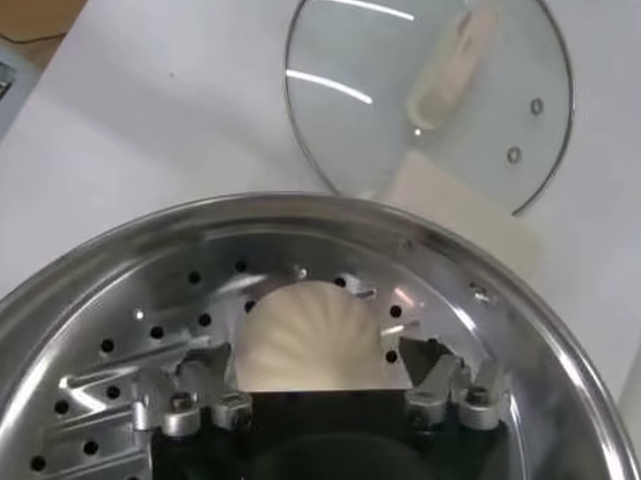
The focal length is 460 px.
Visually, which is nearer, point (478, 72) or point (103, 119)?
point (103, 119)

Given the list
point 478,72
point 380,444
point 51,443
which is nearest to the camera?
point 380,444

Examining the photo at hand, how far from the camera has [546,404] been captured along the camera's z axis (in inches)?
8.65

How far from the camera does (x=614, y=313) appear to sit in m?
0.448

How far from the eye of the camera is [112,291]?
0.236 meters

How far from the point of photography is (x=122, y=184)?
1.217 feet

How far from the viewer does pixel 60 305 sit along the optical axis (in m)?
0.226

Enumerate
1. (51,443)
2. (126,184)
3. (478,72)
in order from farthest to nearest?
(478,72)
(126,184)
(51,443)

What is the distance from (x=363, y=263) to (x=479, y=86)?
28.1 centimetres

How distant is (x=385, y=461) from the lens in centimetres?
12.9

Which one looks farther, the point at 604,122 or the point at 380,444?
the point at 604,122

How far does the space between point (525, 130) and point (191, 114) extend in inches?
12.32

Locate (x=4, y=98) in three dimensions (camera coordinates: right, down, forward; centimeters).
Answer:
(-62.3, -27.8, 87.9)

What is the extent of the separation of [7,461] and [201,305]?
4.58 inches

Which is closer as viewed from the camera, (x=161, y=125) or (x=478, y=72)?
(x=161, y=125)

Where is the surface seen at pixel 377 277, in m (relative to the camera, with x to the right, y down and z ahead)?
(0.031, 0.021, 0.251)

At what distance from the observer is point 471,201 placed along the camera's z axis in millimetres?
423

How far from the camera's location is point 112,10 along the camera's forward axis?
0.383 meters

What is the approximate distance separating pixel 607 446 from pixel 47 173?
0.408 metres

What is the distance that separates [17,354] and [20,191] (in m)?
0.183

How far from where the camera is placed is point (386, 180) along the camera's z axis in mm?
415

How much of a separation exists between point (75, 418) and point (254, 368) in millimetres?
105

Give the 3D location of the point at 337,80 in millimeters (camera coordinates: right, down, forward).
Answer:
(15, -143, 416)
